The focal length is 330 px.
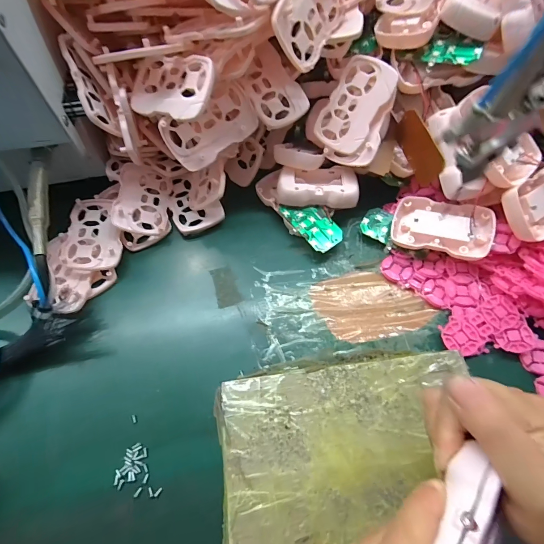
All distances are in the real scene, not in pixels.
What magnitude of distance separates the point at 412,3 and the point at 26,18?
13.12 inches

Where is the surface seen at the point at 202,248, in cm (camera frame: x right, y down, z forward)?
(-7.6, -2.6, 35.7)

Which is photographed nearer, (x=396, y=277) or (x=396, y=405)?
(x=396, y=405)

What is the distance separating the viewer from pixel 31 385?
0.290 metres

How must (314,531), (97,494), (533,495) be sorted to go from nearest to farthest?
1. (533,495)
2. (314,531)
3. (97,494)

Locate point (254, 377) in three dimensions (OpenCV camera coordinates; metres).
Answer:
(-0.015, 0.087, 0.268)

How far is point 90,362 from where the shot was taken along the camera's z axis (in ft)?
0.984

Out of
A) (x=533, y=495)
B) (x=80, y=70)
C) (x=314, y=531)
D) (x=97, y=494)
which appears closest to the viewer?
(x=533, y=495)

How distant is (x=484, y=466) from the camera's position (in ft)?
0.522

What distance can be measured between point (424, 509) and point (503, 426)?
54 mm

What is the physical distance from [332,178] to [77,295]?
0.290m

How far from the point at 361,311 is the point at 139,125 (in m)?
0.300

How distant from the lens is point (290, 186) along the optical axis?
0.344 meters

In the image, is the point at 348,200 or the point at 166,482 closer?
the point at 166,482

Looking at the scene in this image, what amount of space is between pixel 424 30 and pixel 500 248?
0.710 ft

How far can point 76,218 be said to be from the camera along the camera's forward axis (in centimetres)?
34.9

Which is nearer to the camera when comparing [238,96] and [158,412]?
[158,412]

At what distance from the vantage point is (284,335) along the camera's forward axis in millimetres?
308

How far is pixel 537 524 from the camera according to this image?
14.3 cm

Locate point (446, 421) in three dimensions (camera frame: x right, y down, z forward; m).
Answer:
(0.093, 0.080, 0.174)

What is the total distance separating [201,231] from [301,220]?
11.2 centimetres

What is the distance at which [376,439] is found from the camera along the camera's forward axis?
24.5cm

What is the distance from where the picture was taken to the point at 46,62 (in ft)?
0.911
